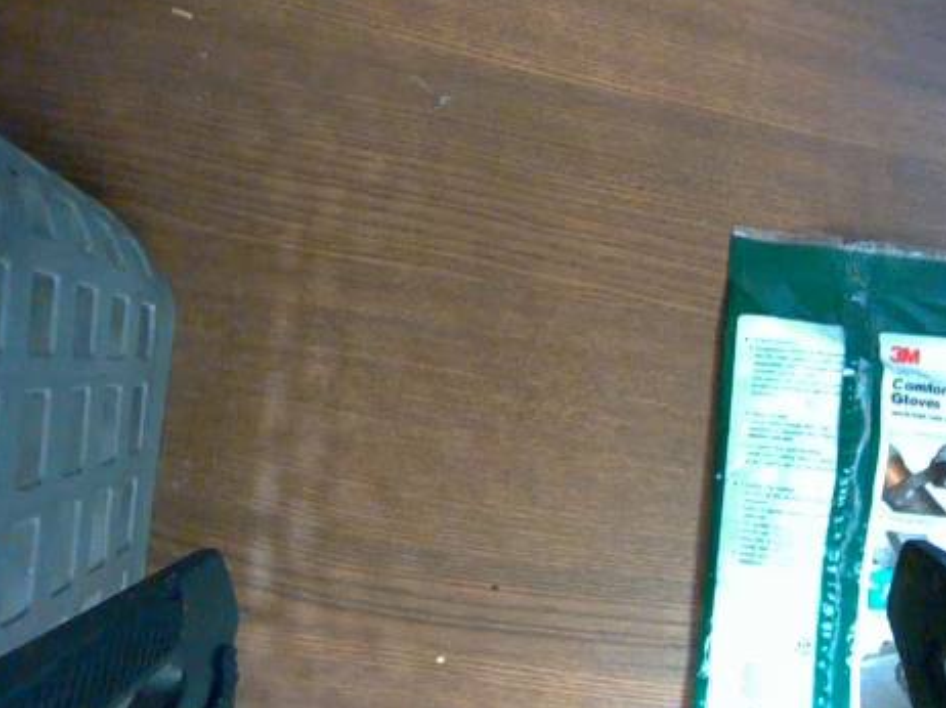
If the grey perforated bin seen at x=39, y=295 were shoved to the left across the picture, would it head toward the edge or the middle?
The edge
Relative to the packet seen at x=863, y=322, is steering to the right a move away from or toward it?
Toward
If the gripper swept sideways toward the packet seen at x=863, y=322, which of its sides, right or left, would the gripper reach first, as seen from the camera?
Left
